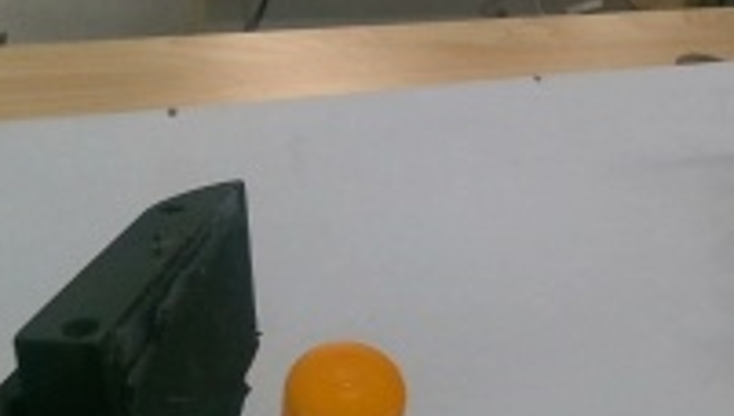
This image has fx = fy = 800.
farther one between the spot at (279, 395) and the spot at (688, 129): The spot at (688, 129)
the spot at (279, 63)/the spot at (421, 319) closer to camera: The spot at (421, 319)
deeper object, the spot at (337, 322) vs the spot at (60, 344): The spot at (337, 322)
